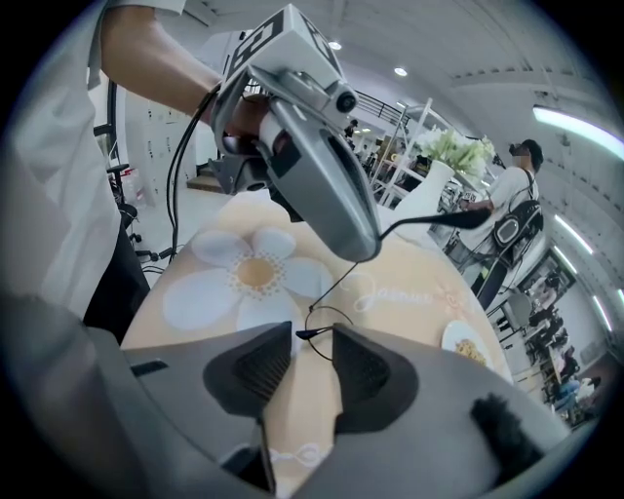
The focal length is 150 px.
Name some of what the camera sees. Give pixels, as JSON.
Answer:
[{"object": "glasses", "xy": [324, 325]}]

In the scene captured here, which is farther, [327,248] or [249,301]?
[327,248]

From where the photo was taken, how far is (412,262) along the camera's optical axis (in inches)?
10.86

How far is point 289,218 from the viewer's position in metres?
0.256

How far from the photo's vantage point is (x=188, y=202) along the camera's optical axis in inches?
56.19

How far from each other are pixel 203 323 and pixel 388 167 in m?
2.617

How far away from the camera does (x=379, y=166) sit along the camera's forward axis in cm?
208.3

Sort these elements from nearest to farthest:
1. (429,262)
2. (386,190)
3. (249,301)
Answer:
1. (249,301)
2. (429,262)
3. (386,190)

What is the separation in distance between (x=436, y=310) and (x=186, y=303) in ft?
1.089

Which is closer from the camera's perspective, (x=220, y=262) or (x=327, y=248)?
(x=220, y=262)

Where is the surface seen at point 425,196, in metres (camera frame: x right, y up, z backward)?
(0.265, 0.130, -0.292)

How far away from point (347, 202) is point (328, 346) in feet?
0.406

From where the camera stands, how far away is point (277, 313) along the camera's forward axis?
131mm

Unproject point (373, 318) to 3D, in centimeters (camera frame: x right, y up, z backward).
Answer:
(6.8, -8.0, -15.5)

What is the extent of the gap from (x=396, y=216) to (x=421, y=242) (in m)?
0.124

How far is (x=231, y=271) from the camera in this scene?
0.147 m

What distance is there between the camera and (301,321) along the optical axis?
132 millimetres

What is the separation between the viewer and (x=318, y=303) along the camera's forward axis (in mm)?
151
